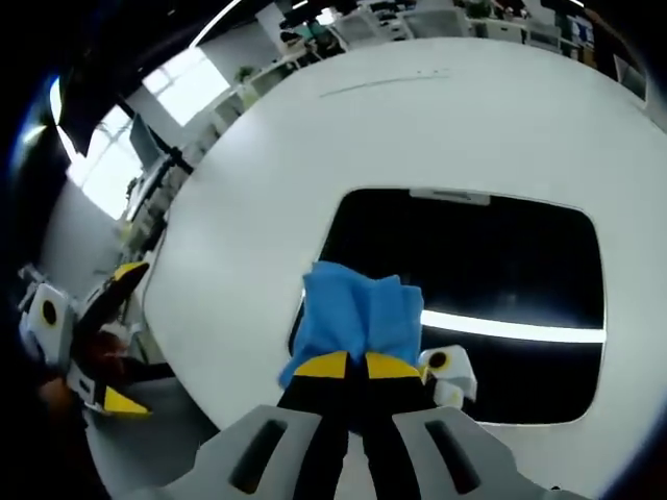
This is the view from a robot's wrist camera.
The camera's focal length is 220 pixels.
The camera's distance to the surface at (463,401) comes out to 9 cm.
Measured from the camera, the surface at (182,208) sits behind the surface at (402,170) by 24 cm.
Measured in 3D, the distance from the surface at (182,208) to the surface at (463,401) is 61 cm.
Out of the surface at (346,270) and the surface at (190,150), closest to the camera is the surface at (346,270).
The actual distance between the surface at (190,150) and the surface at (402,170) is close to 502 cm.
Comparing how far the surface at (442,106) and the surface at (426,309) are from the camera, the nearer is the surface at (426,309).
